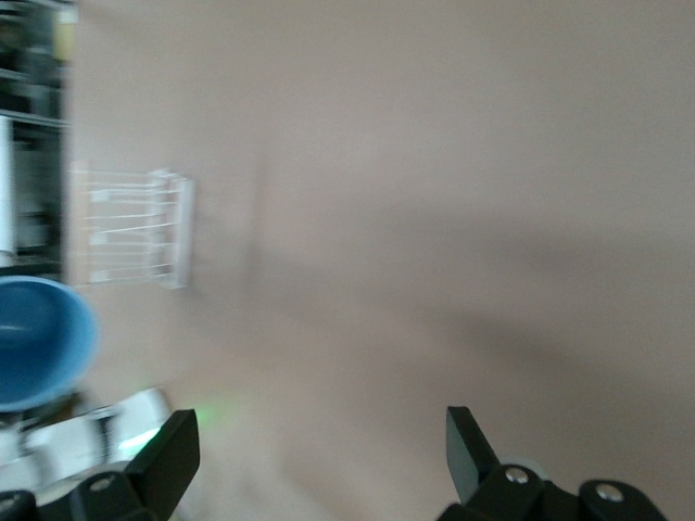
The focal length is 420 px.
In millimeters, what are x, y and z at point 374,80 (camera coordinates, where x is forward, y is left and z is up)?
(535, -30, 232)

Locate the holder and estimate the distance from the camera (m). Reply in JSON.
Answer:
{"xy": [130, 228], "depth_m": 1.009}

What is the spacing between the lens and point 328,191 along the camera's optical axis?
600 millimetres

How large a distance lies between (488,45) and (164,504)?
47.8cm

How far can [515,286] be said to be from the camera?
437mm

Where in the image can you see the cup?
(38,342)

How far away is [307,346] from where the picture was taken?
2.132ft

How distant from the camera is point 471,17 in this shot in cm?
44.6

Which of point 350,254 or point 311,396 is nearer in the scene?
point 350,254

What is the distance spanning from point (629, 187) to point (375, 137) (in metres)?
0.292

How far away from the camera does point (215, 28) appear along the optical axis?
753 millimetres

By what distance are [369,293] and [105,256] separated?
0.846 m

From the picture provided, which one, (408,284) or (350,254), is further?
(350,254)

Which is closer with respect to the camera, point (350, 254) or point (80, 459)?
point (350, 254)

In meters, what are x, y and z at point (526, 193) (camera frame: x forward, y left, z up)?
(0.424, -0.178, 0.069)

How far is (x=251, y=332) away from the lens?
0.745 m

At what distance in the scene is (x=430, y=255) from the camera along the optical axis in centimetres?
50.0

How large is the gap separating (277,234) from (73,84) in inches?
41.08

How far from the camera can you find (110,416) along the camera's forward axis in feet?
3.156
